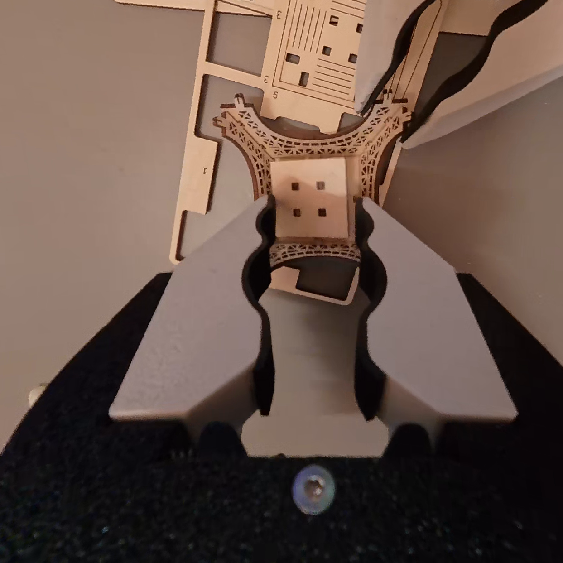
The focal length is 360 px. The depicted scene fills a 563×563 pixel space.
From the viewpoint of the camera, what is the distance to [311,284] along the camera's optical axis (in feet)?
0.598

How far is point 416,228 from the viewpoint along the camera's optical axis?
0.543 ft

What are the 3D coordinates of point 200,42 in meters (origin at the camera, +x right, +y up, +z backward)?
(-0.032, 0.096, -0.139)

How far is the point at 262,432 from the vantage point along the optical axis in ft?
0.729

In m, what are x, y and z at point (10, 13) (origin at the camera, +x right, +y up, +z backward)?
(-0.108, 0.109, -0.147)

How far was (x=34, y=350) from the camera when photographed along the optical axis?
8.39 inches

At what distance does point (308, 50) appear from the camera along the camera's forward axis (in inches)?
5.41

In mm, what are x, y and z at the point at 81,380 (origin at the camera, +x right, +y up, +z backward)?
(-37, -18, -75)

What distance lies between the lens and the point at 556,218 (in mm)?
156

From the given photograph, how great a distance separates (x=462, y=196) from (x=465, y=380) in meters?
0.116

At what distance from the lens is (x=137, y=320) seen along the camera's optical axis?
86mm

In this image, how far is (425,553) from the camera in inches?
1.85

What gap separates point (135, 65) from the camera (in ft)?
0.492

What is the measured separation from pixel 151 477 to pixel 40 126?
0.168 meters
